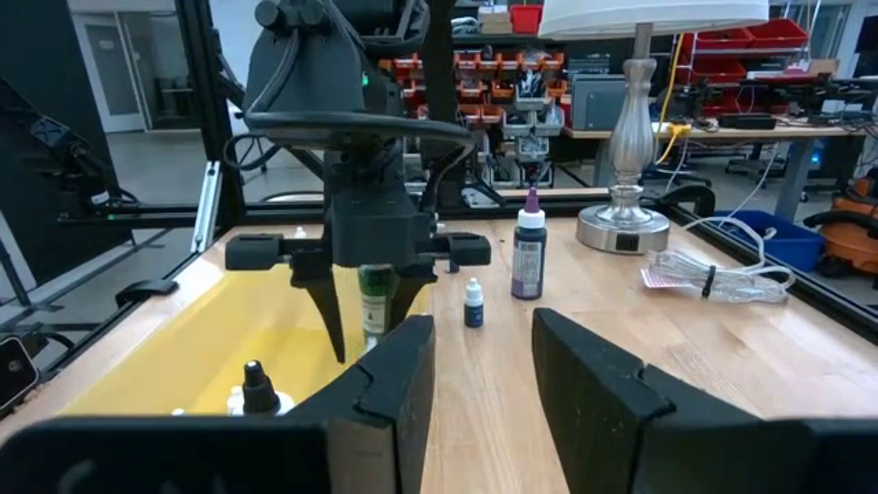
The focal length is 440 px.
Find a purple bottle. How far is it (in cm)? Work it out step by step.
Pixel: (528, 244)
Edge pixels: (525, 298), (534, 188)
Size in the image = sqrt((534 - 525)^2 + (298 - 188)^2) = 110 px
Real size ≈ 11.9 cm
Distance from the camera = focal length * real size / size in the image = 440 * 11.9 / 110 = 47.6 cm
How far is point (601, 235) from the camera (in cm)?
60.1
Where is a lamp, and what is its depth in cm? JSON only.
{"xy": [620, 228], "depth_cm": 59.3}
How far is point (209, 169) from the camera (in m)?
0.681
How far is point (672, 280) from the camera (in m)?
0.489
